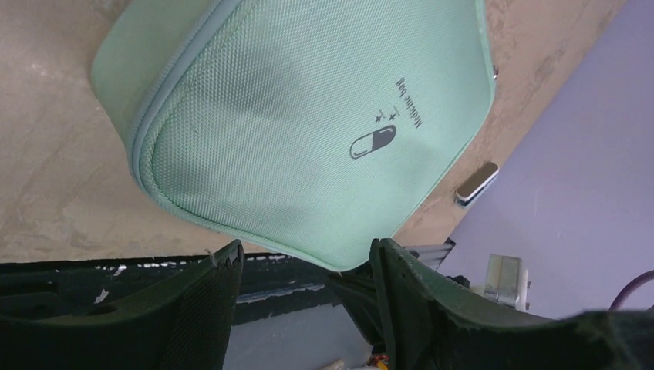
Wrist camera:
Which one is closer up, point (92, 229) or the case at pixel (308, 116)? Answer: the case at pixel (308, 116)
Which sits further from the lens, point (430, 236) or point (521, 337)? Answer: point (430, 236)
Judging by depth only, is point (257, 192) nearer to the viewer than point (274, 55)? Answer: no
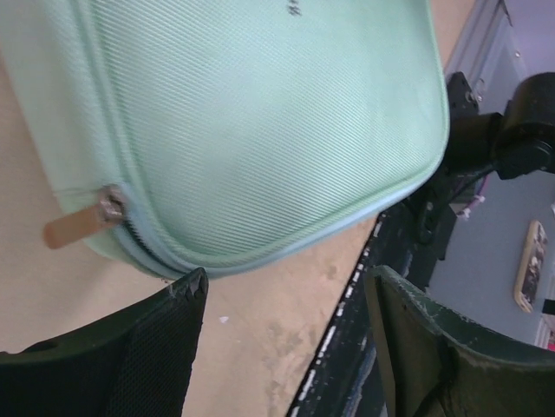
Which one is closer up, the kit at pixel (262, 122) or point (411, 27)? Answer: the kit at pixel (262, 122)
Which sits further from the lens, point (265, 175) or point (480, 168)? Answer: point (480, 168)
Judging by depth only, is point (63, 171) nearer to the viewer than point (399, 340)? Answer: no
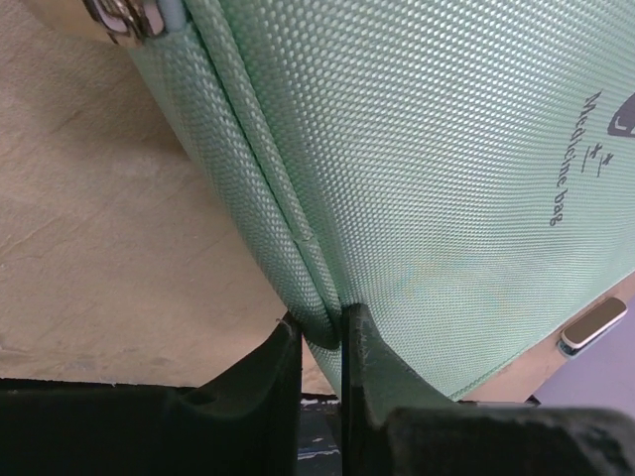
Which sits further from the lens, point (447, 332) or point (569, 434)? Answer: point (447, 332)
